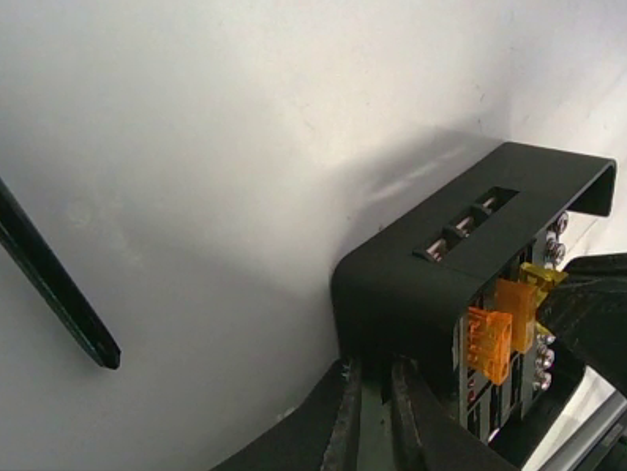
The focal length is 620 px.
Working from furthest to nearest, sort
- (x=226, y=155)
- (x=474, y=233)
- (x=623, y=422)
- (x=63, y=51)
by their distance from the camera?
1. (x=623, y=422)
2. (x=474, y=233)
3. (x=226, y=155)
4. (x=63, y=51)

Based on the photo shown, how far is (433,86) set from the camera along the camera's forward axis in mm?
147

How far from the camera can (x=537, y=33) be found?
0.181 meters

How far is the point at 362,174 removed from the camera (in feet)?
0.444

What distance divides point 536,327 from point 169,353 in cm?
9.3

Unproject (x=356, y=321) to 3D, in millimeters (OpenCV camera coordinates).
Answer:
(10, 19, 137)

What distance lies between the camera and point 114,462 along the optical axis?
4.09 inches

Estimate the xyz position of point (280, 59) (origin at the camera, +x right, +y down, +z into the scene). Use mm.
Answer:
(-5, -30, 110)

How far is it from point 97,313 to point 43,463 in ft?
0.079

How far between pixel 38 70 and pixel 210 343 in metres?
0.054

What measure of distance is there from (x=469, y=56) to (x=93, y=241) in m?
0.106

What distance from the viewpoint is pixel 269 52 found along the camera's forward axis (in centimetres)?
10.7

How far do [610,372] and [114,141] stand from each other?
0.369 ft

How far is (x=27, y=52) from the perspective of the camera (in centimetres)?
7.9

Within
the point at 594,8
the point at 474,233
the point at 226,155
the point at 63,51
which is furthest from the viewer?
the point at 594,8

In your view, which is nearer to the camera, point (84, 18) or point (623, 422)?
point (84, 18)

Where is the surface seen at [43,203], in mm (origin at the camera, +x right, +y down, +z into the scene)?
(-35, -4, 85)

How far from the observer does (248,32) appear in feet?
0.338

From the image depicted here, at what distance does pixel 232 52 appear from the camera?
10.2cm

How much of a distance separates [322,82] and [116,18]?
1.67 inches

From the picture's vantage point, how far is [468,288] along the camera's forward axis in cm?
12.2

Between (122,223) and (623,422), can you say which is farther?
(623,422)

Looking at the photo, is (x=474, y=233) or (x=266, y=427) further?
(x=474, y=233)
